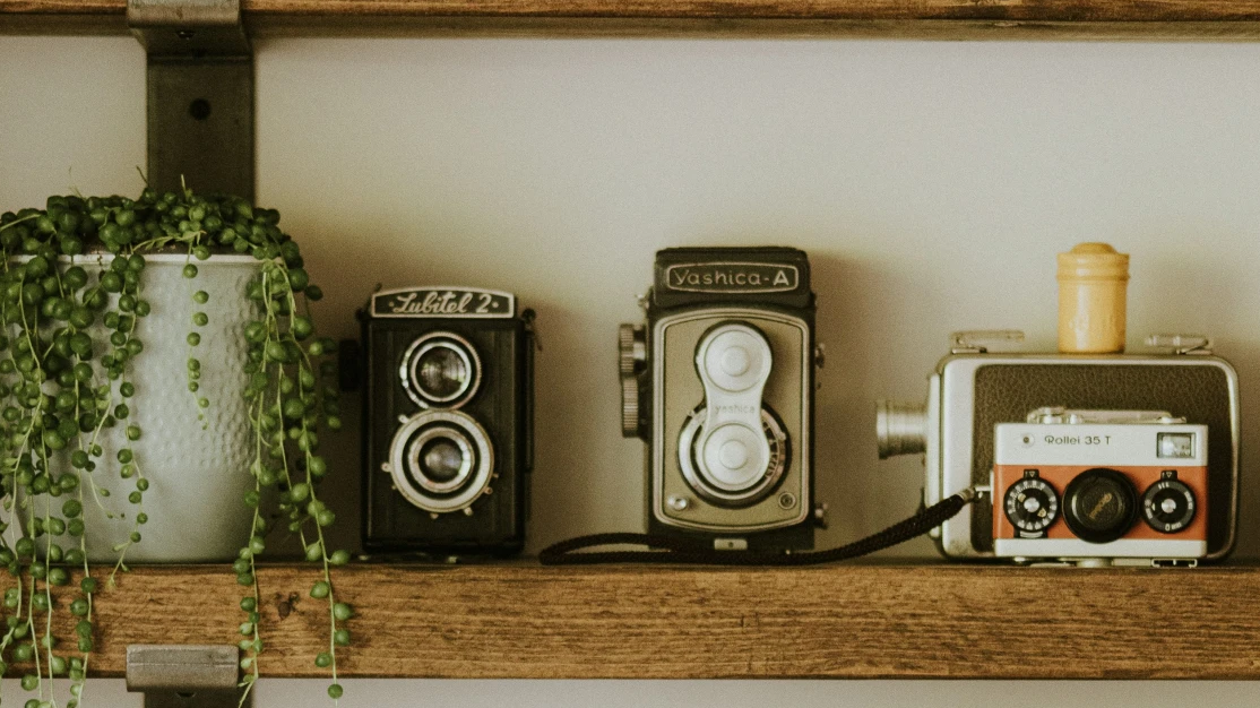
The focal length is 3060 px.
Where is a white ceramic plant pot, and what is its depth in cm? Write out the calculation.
Position in the image: (180, 424)
Endpoints: (161, 560), (208, 259)
Size in pixels = √((208 - 161)² + (560 - 259)²) = 305 px
True size ≈ 13.5 cm
Distance from the camera = focal length · true size / size in pixels = 3060 · 13.5 / 305 = 135.4 cm
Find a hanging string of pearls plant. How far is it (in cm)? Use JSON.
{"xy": [132, 442], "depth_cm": 134.8}
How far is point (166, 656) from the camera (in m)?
1.332
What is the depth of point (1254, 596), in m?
1.337
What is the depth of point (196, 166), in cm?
146.6
